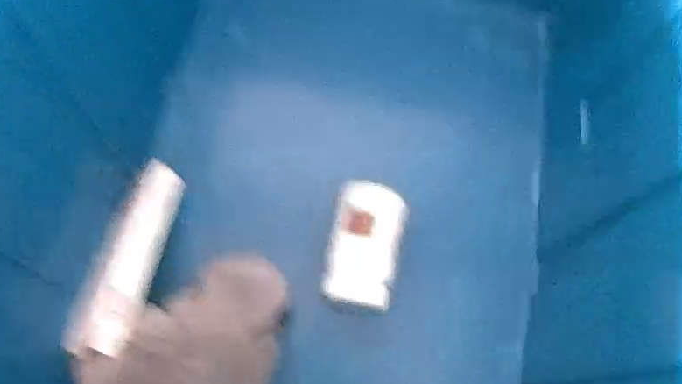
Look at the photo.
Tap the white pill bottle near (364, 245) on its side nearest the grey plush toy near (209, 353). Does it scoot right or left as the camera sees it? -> Right.
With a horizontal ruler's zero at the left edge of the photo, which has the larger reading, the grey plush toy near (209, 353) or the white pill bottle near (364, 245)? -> The white pill bottle.
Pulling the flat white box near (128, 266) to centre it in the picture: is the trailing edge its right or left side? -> Left.
